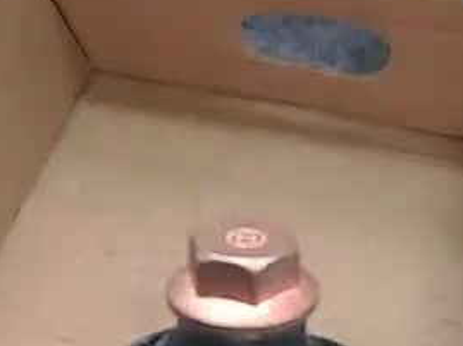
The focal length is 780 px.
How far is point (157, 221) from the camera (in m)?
0.264
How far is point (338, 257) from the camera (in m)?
0.251
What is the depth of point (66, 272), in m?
0.258
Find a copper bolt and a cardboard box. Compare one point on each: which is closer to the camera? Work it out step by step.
Copper bolt: at (245, 281), depth: about 10.4 cm
Cardboard box: at (88, 112), depth: about 28.7 cm
Comparison: 10.4 < 28.7
Closer: copper bolt
